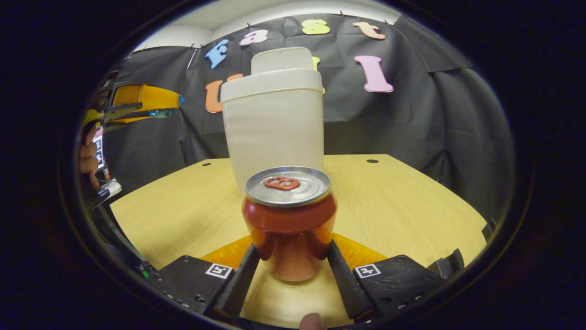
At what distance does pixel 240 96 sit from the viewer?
9.07 inches

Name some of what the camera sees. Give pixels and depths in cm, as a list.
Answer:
- red pop can (289, 220): 7.7 cm
- bin (274, 123): 24.7 cm

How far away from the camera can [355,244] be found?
0.347ft

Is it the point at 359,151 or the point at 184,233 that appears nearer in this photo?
the point at 184,233

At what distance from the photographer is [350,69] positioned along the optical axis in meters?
0.58

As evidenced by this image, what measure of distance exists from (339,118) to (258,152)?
0.58 m

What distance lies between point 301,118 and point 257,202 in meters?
0.20

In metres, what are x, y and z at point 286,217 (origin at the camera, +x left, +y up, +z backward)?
(0.004, -0.031, -0.077)

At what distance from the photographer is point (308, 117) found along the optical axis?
0.24 m

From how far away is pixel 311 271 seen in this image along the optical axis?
4.14 inches

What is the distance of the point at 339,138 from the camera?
731mm

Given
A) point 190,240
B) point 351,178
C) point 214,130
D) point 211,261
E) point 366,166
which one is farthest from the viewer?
point 214,130

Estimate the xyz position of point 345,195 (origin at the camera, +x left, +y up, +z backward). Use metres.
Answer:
(-0.125, -0.073, -0.341)

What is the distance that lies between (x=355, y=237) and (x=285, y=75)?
33.0 cm

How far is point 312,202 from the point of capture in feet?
0.27

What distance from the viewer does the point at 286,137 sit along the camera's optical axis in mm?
256

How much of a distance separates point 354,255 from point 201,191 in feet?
1.55

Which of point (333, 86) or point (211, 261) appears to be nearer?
point (211, 261)
